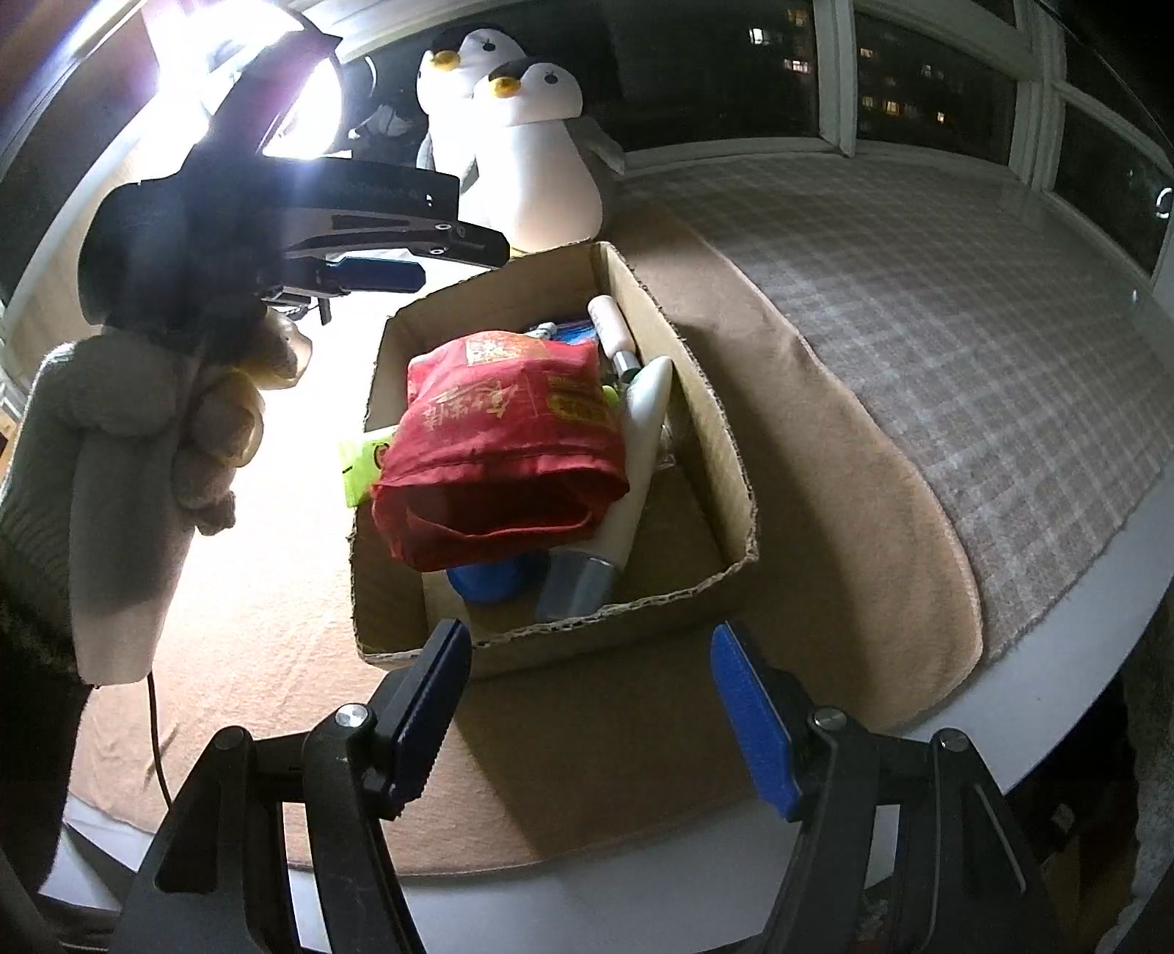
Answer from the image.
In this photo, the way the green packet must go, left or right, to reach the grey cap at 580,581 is right.
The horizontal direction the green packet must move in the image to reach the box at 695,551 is right.
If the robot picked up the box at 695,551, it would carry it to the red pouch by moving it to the left in the frame.
